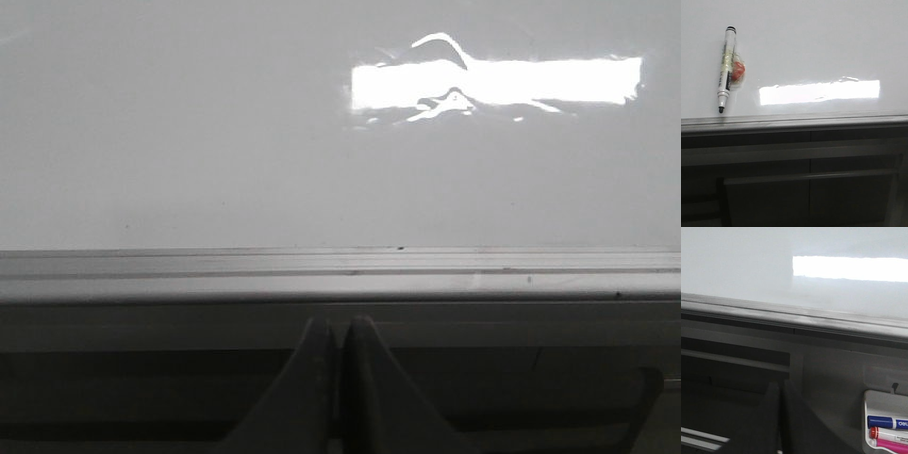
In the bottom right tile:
TCP correction for the blue marker near (892,423) (centimeters; positive means right and up):
(+15, -15)
the white tray near (875,398) distance (gripper tips) (centimeters):
27
the blue marker near (892,423) distance from viewpoint (centimeters):
32
